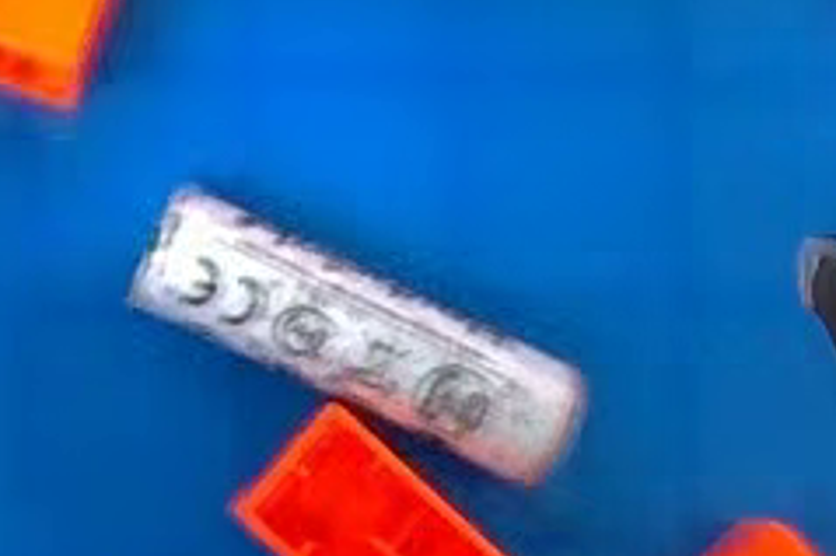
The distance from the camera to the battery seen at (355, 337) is 14 centimetres.
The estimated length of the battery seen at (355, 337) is 5 centimetres.
